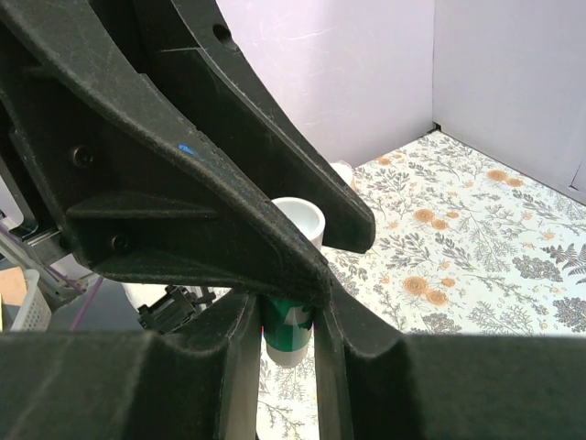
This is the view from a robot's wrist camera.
### How distant is pixel 554,326 from pixel 61,79?
(A) 36.8 centimetres
(B) 64.4 centimetres
B

### Depth of pixel 493,43 from the viewer?
(A) 38.7 centimetres
(B) 73.5 centimetres
B

### Estimate how far from the lens pixel 397,305 is.
(A) 39.3 centimetres
(B) 92.3 centimetres
(C) 60.2 centimetres
C

### Which is further into the scene, pixel 61,79 or pixel 284,98?
(A) pixel 61,79
(B) pixel 284,98
B

### Give the depth of pixel 210,53 relative to the camera.
(A) 31.9 centimetres
(B) 18.5 centimetres
(C) 10.8 centimetres
(D) 54.8 centimetres
C

### In terms of distance from the camera, does pixel 554,326 exceed pixel 458,167?
(A) Yes
(B) No
B

### I'm wondering how far pixel 493,43 is from pixel 397,305.
(A) 36.9 centimetres
(B) 57.7 centimetres
B

